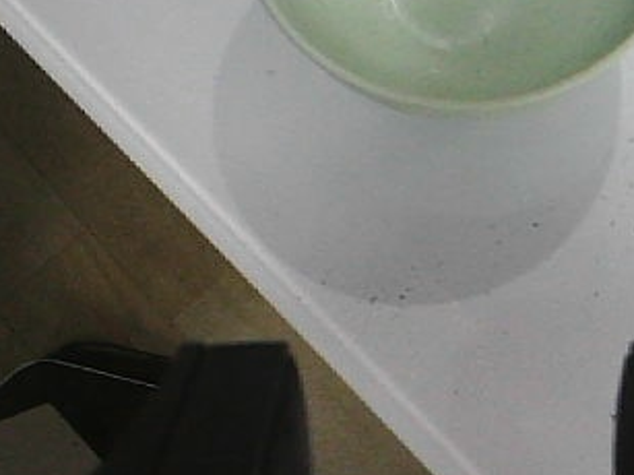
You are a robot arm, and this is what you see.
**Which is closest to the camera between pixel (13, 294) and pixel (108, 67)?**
pixel (108, 67)

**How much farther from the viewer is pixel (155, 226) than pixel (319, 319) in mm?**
949

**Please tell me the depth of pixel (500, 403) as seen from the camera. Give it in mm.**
313

